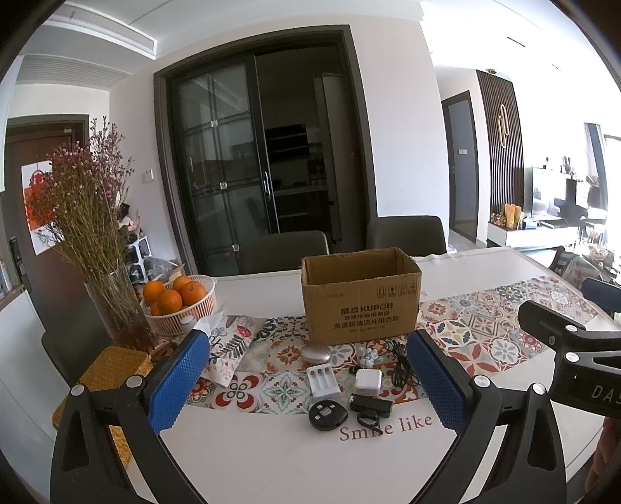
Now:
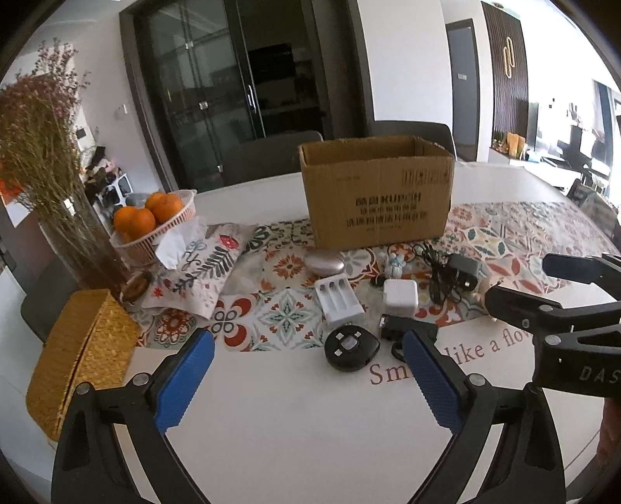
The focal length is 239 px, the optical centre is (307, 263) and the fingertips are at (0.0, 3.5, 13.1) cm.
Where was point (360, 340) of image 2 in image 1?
[334, 410]
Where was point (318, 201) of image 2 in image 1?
[312, 311]
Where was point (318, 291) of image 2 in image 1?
[309, 375]
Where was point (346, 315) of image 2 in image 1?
[327, 393]
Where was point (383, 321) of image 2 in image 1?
[352, 398]
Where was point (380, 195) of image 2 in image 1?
[360, 306]
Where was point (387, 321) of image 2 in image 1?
[354, 399]
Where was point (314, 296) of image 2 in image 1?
[306, 378]
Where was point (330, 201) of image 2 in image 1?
[322, 311]
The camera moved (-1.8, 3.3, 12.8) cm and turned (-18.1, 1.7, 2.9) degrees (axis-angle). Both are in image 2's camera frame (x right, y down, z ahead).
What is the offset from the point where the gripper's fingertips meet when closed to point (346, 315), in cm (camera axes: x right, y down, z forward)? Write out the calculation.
Same point in image 1: (327, 393)
Lens distortion: too large to triangulate
Depth ≈ 28.3 cm
Right of the camera ≈ 4.7 cm
Down from the camera ≈ 6.3 cm
Offset = (right, down, depth) - fingertips = (4.7, 6.3, 28.3) - (0.0, 3.5, 13.1) = (4.7, 2.8, 15.2) cm
Between the fingers? no
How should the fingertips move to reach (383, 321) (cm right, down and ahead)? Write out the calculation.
Same point in image 1: (352, 398)
Lens distortion: too large to triangulate
Depth ≈ 25.6 cm
Right of the camera ≈ 8.6 cm
Down from the camera ≈ 6.5 cm
Offset = (right, down, depth) - fingertips = (8.6, 6.5, 25.6) - (0.0, 3.5, 13.1) = (8.6, 3.0, 12.5) cm
Between the fingers? no
